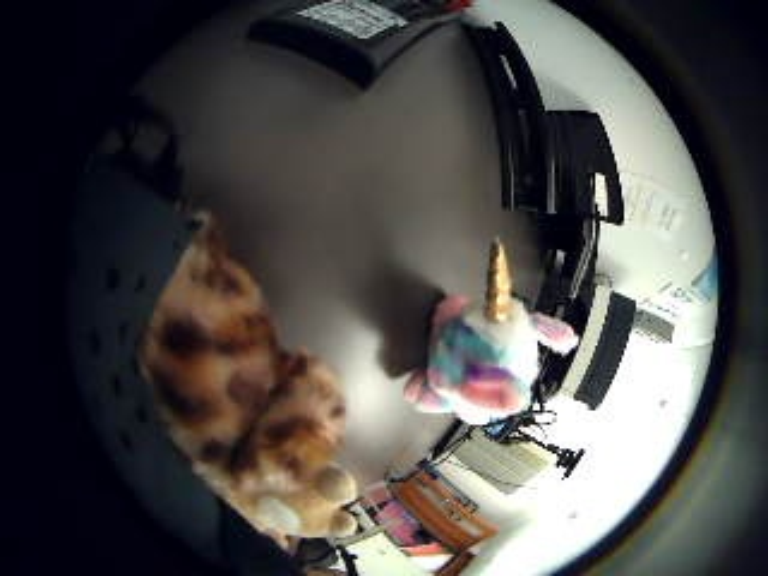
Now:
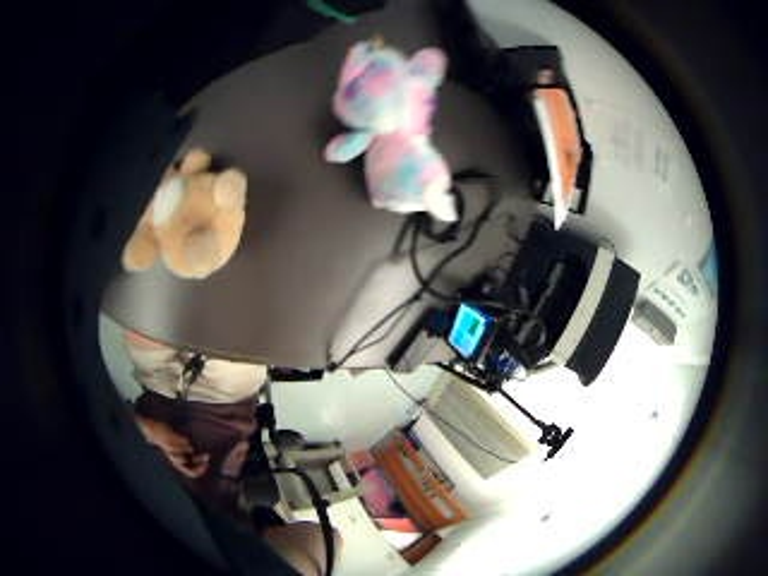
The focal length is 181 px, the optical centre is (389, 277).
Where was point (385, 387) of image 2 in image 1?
hidden
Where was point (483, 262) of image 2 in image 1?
hidden
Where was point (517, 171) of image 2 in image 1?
[537, 265]
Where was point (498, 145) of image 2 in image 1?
[528, 257]
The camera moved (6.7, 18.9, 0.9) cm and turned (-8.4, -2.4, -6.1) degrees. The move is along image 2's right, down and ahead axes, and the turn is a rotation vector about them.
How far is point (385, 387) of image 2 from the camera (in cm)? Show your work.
Same point in image 1: hidden, so can't triangulate
Estimated depth ≈ 158.4 cm
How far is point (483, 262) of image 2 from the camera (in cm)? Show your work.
Same point in image 1: hidden, so can't triangulate
Estimated depth ≈ 35.8 cm
